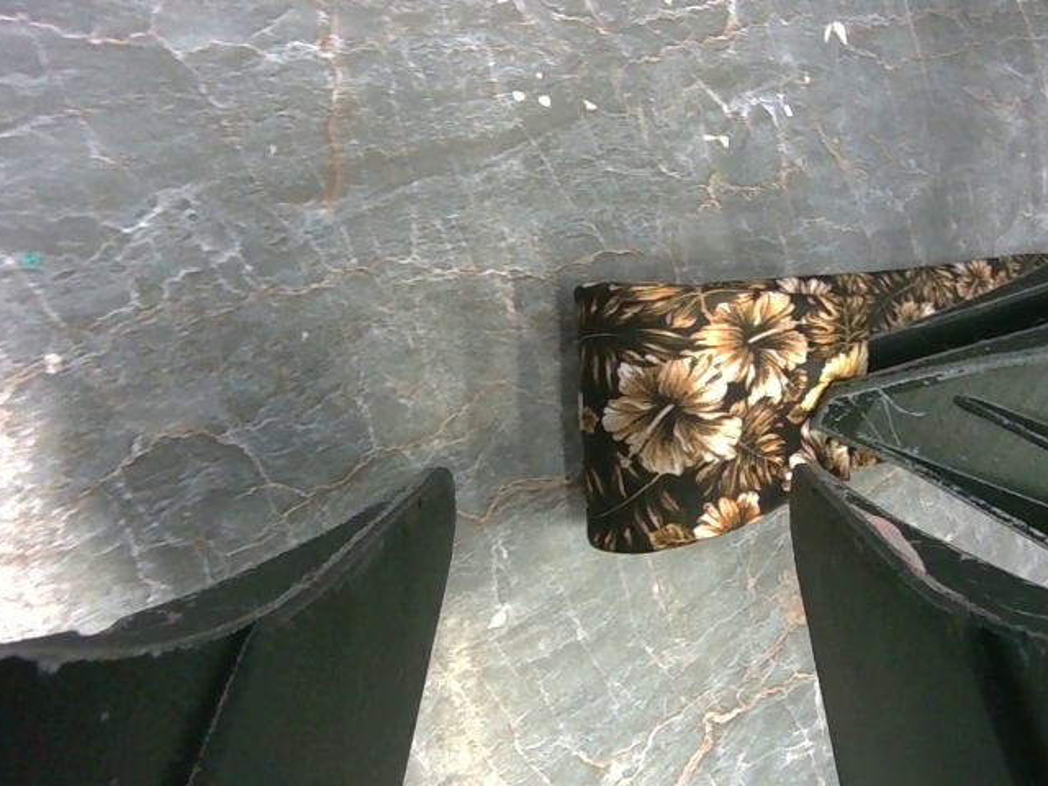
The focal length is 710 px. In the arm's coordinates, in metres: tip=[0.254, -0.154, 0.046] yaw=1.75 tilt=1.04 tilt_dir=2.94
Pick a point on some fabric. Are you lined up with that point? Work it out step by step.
Fabric: pixel (711, 359)
Going straight down, the gripper lands at: (587, 479)
Gap right in the picture ≈ 0.019 m
Gap up in the picture ≈ 0.027 m
Picture right, in the arm's axes = (cos(yaw), sin(yaw)) = (cos(1.75), sin(1.75)) = (-0.178, 0.984)
Picture up, in the arm's axes = (-sin(yaw), cos(yaw)) = (-0.984, -0.178)
Move = gap right · picture right + gap up · picture up = 0.019 · (-0.178, 0.984) + 0.027 · (-0.984, -0.178) = (-0.030, 0.014) m
New position = tip + move = (0.254, -0.154) + (-0.030, 0.014) = (0.224, -0.140) m
Distance to move = √((-0.030)² + 0.014²) = 0.033 m
Lined up (within 0.02 m)? 0.033 ≥ 0.02, so no
